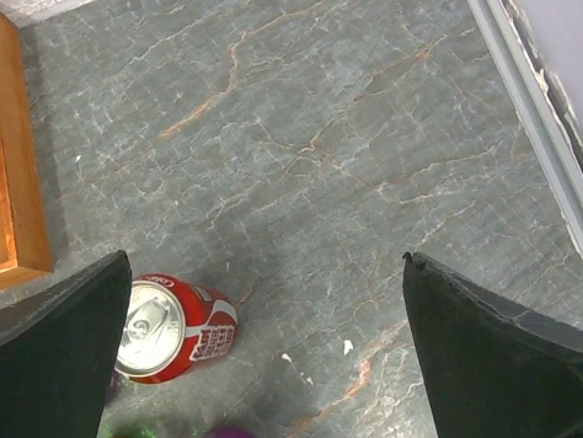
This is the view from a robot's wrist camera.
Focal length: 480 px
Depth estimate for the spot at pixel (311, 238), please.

Estimated at 38.6 cm.

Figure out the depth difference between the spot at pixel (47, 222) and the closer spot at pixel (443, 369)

Estimated 30.0 cm.

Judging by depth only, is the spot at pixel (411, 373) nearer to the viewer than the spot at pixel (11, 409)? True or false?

False

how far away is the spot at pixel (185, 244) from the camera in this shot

Close to 39.8 cm.

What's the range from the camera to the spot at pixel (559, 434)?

Approximately 7.2 cm.

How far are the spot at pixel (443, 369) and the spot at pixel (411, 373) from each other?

Close to 25.5 cm.

